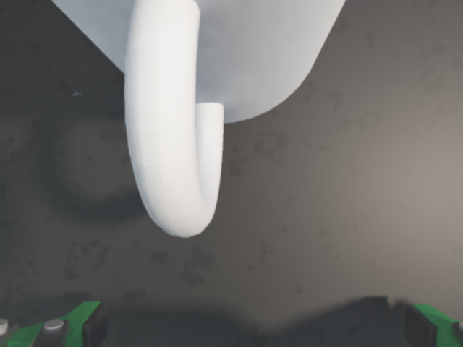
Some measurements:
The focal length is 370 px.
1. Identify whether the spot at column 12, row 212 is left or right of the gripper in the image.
Left
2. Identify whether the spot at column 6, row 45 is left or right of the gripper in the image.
Left
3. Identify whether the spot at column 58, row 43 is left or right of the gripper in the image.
Left
